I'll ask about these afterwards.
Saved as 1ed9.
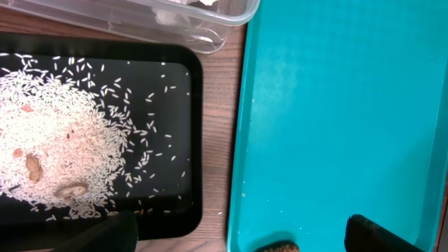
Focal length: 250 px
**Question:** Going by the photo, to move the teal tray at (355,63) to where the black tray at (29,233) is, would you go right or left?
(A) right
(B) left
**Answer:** B

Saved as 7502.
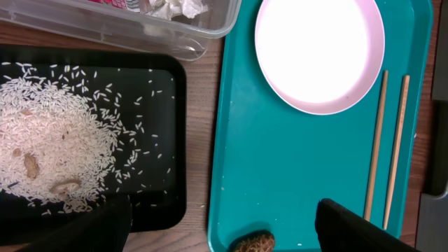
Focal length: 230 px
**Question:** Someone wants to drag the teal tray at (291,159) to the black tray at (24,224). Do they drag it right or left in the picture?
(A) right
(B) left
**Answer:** B

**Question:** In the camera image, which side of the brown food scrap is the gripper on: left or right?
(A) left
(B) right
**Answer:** B

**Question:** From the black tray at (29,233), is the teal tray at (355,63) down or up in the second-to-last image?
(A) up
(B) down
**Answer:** A

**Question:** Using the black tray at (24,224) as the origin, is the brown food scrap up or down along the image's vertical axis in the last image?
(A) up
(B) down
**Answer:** A

